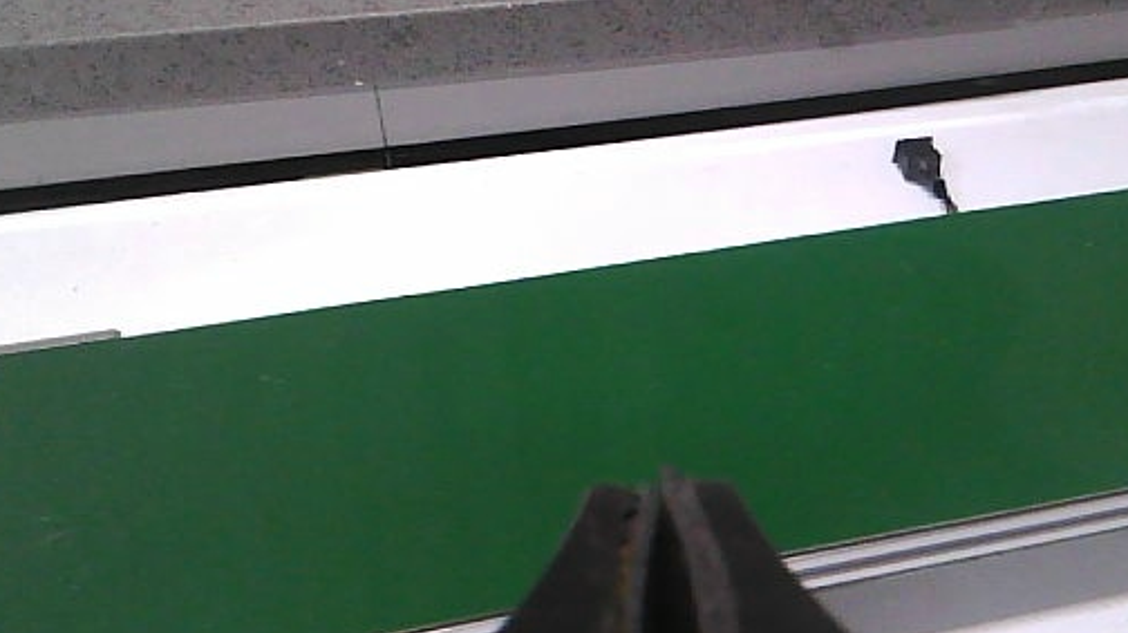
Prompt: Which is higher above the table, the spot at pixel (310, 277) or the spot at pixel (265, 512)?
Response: the spot at pixel (265, 512)

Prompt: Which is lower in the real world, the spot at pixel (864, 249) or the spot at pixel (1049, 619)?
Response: the spot at pixel (1049, 619)

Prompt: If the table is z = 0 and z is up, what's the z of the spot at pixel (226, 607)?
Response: 3 inches

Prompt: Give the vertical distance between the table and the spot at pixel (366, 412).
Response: 3 inches

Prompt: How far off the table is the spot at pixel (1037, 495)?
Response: 3 inches

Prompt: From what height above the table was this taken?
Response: 15 inches

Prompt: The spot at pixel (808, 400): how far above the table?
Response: 3 inches

